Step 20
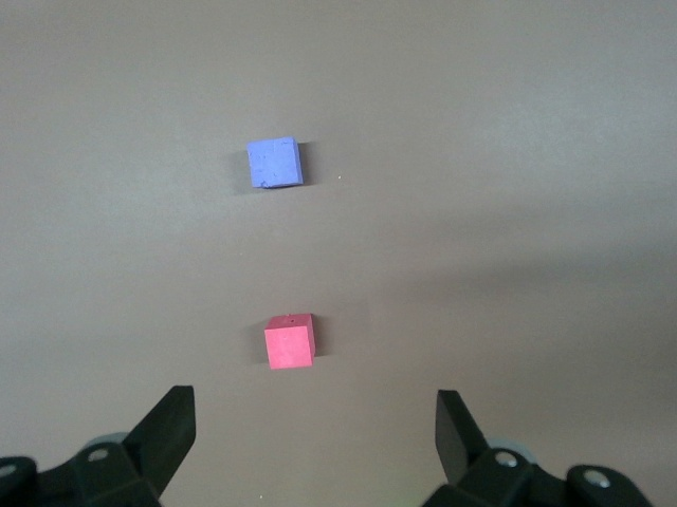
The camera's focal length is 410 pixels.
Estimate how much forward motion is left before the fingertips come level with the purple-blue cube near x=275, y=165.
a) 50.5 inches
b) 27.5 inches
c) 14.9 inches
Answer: c) 14.9 inches
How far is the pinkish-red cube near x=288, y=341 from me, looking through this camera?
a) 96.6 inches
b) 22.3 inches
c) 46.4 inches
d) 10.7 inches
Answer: b) 22.3 inches
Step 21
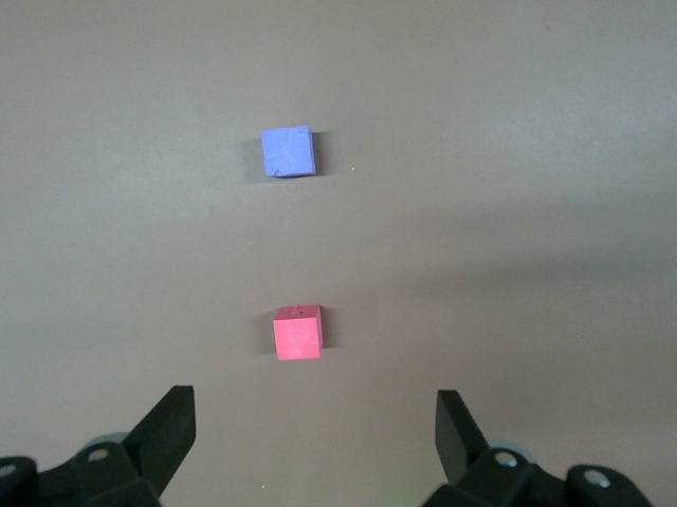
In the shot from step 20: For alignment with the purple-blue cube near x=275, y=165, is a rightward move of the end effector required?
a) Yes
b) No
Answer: b) No
